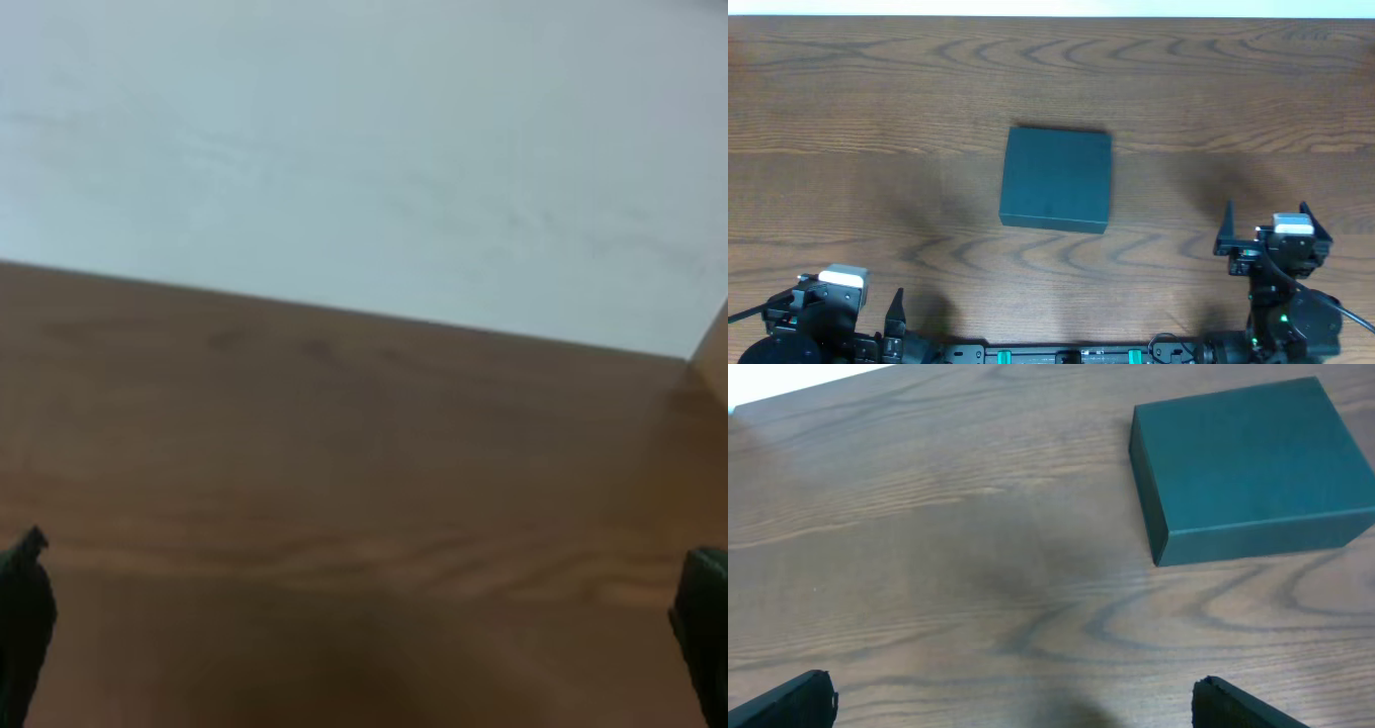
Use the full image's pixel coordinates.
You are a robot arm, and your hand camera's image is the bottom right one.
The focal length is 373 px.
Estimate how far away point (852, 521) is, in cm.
55.1
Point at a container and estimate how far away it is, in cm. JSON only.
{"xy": [1253, 465], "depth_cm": 37.7}
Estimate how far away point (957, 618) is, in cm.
45.4
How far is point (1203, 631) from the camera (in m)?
0.40
